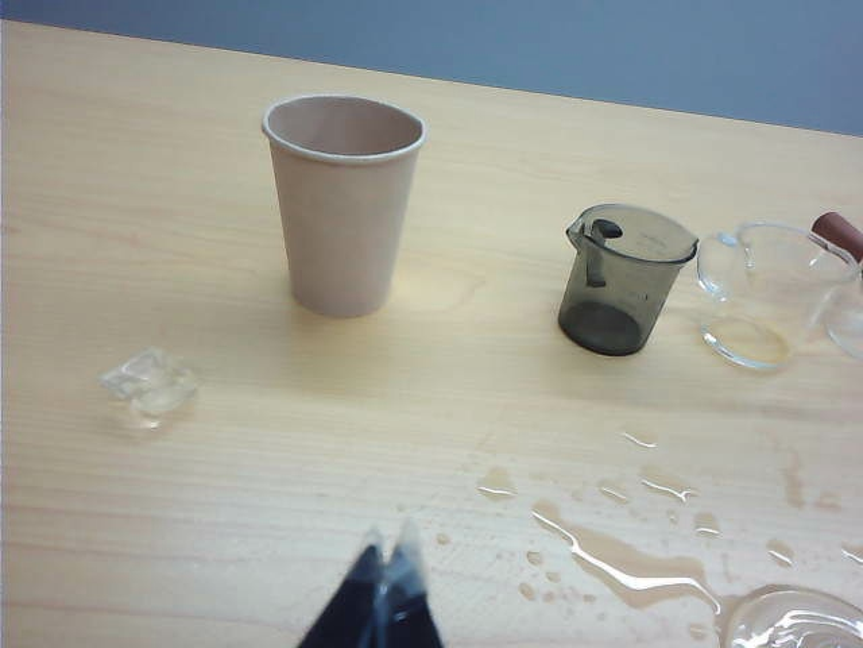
Roughly how long would you say the cup at (333, 250) is? Answer in a sentence. I'd guess 4.3 inches.
Can you estimate how wide the cup at (333, 250) actually is? Answer in a sentence. That'd be about 2.4 inches.
